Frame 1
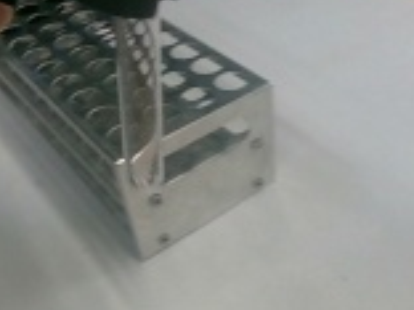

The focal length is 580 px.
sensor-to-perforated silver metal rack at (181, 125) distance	11.9 in
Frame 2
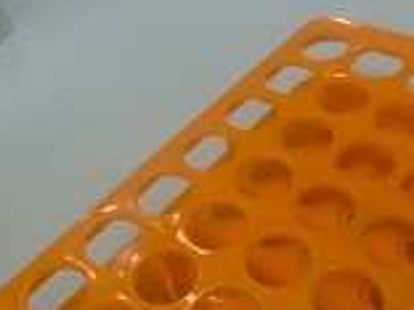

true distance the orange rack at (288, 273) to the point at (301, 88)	3.0 in
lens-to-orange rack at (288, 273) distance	6.3 in
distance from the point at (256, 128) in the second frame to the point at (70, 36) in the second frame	8.0 in
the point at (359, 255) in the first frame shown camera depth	12.4 in
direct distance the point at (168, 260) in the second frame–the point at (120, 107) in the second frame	5.9 in
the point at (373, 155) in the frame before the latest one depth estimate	14.8 in
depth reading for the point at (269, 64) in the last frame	8.7 in
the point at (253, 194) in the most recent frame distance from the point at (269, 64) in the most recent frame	2.5 in
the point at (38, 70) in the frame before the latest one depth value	14.4 in
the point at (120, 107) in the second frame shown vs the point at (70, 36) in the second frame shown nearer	the point at (120, 107) in the second frame shown
